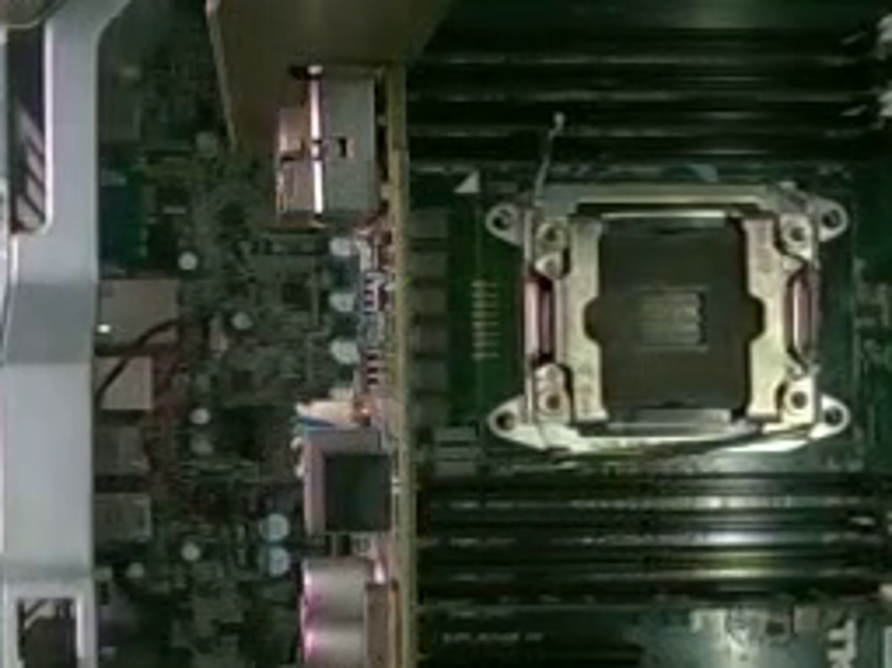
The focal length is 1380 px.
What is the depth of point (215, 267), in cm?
38.4
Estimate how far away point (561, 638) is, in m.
0.389
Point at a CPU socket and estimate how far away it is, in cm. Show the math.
Location: (669, 323)
Edges: (522, 320), (816, 320)
Size in pixels = 816 − 522 = 294 px
Actual size ≈ 8.3 cm
Distance = focal length × actual size / size in pixels = 1380 × 8.3 / 294 = 39.0 cm
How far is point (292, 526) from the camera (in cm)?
38.1
